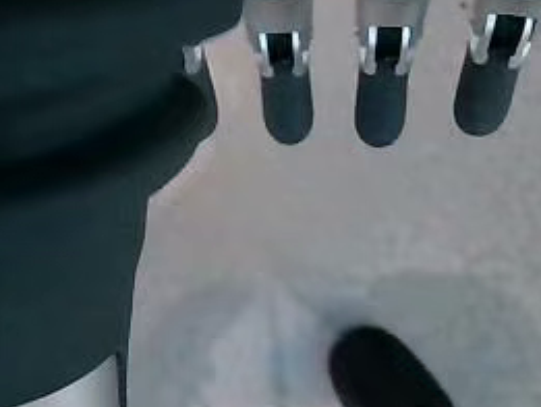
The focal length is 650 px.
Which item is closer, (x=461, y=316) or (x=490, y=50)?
(x=490, y=50)

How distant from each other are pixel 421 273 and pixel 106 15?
47.9 centimetres

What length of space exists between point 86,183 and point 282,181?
0.490m

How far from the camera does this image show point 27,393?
0.086 meters

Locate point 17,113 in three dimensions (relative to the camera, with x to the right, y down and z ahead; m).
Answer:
(-0.023, -0.008, 0.063)

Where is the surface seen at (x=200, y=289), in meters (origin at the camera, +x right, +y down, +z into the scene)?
(-0.061, 0.075, 0.568)

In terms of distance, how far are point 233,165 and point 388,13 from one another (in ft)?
1.347

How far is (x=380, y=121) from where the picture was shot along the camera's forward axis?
0.663 feet

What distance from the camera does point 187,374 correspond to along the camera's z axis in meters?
0.559

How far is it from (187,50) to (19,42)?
0.024m

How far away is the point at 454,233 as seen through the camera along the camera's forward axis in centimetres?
51.4

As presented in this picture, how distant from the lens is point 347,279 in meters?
0.531

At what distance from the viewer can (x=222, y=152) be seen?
1.903 ft

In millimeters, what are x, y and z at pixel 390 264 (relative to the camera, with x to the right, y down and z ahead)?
(98, 50, 523)

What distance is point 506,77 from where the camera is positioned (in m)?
0.177

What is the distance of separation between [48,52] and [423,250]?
48.3 centimetres

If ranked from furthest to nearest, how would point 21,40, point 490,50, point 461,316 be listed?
point 461,316, point 490,50, point 21,40

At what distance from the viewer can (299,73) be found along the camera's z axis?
184 millimetres

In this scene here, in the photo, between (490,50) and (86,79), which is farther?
(490,50)

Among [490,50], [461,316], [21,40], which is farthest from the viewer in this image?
[461,316]

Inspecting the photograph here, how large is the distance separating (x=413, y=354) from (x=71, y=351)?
0.451 meters

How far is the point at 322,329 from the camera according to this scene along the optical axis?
530mm
